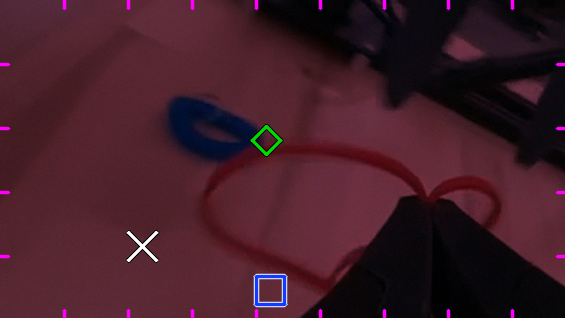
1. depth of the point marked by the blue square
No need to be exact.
approx. 280 millimeters
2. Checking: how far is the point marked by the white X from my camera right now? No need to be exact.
approx. 272 millimeters
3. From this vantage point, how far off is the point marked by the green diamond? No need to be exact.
approx. 356 millimeters
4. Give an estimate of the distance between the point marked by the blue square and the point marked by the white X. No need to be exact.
approx. 66 millimeters
